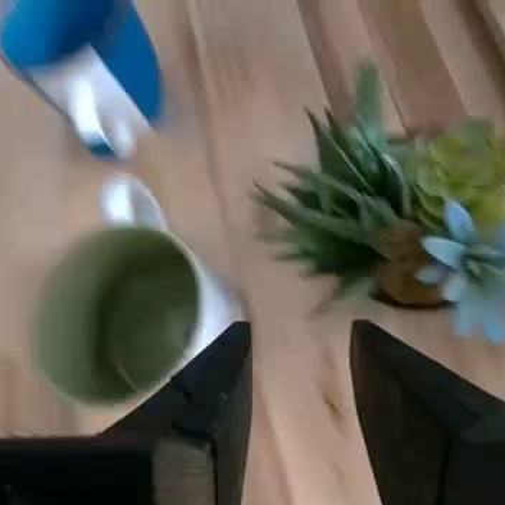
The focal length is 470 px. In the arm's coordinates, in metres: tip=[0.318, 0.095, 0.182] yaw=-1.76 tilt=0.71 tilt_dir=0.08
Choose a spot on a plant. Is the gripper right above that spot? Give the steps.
Plant: at (411, 217)
Spot straight below the gripper: (346, 388)
Error right in the image ~ 0.038 m
Error up in the image ~ 0.073 m
Image right, in the arm's axes = (cos(yaw), sin(yaw)) = (cos(-1.76), sin(-1.76)) = (-0.188, -0.982)
Image up, in the arm's axes = (-sin(yaw), cos(yaw)) = (0.982, -0.188)
Move = error right * image right + error up * image up = 0.038 * (-0.188, -0.982) + 0.073 * (0.982, -0.188) = (0.065, -0.051) m
New position = tip + move = (0.318, 0.095) + (0.065, -0.051) = (0.383, 0.044) m
Length of the move = sqrt(0.065**2 + (-0.051)**2) = 0.083 m
Lined up (within 0.02 m)? 0.083 >= 0.02, so no
